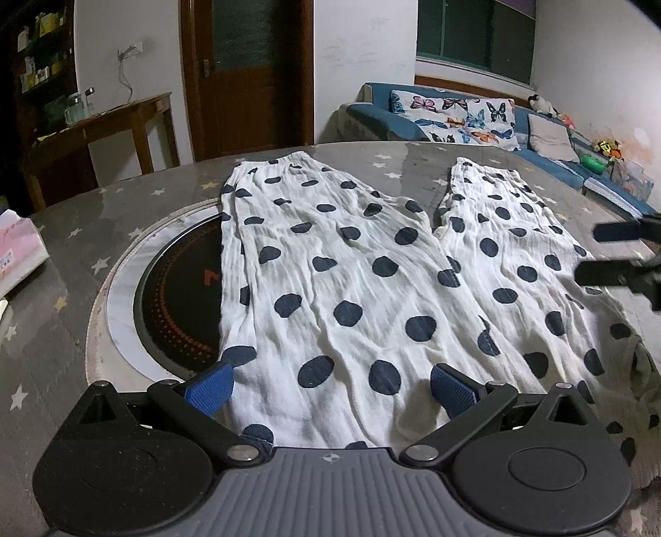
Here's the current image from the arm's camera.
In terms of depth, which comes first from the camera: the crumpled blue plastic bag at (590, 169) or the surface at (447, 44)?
I don't see a crumpled blue plastic bag.
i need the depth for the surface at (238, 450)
2.4 inches.
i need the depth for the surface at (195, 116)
65.2 inches.
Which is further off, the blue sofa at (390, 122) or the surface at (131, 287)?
The blue sofa at (390, 122).
